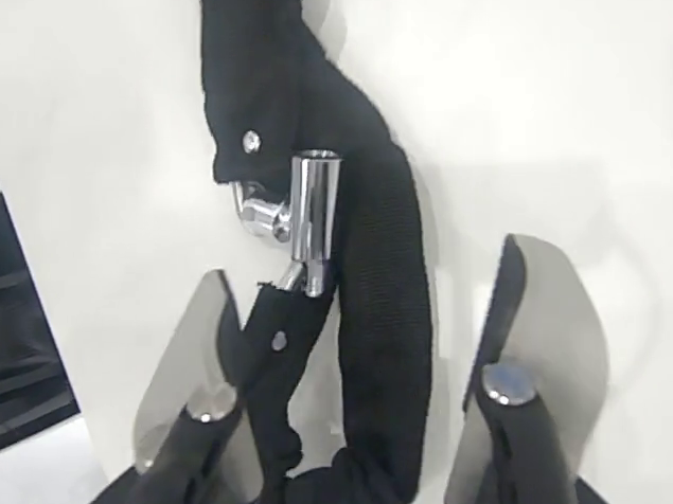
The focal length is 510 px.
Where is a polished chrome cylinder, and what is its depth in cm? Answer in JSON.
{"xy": [315, 171], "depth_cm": 15.6}
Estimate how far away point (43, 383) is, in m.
0.694
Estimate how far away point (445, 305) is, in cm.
17.6
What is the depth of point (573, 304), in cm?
9.6
